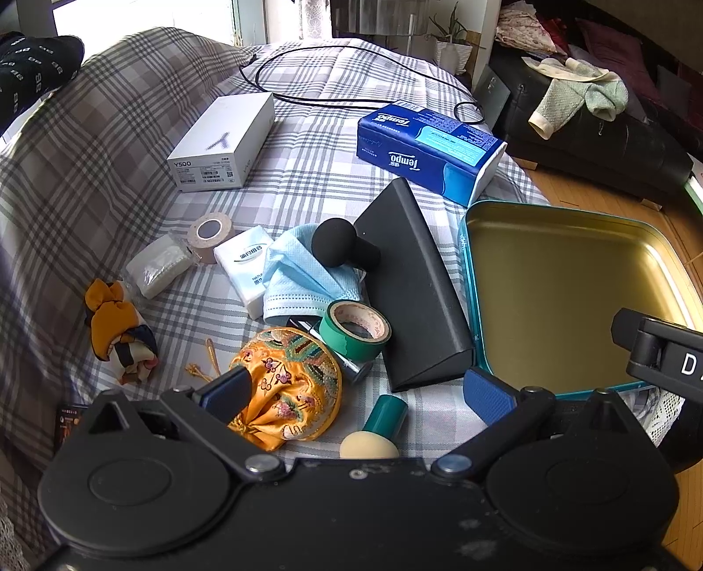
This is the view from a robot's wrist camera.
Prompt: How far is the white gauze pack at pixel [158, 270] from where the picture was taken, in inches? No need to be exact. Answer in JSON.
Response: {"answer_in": 10}

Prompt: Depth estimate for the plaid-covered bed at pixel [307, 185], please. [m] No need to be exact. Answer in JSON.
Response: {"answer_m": 0.36}

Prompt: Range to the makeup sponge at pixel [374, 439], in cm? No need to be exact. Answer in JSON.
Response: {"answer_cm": 19}

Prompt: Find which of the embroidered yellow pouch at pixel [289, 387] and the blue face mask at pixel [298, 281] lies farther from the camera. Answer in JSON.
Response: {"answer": "blue face mask"}

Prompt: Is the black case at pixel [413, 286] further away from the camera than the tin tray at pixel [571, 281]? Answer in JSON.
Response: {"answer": false}

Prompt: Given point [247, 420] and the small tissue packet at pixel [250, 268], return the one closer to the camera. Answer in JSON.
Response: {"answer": "point [247, 420]"}

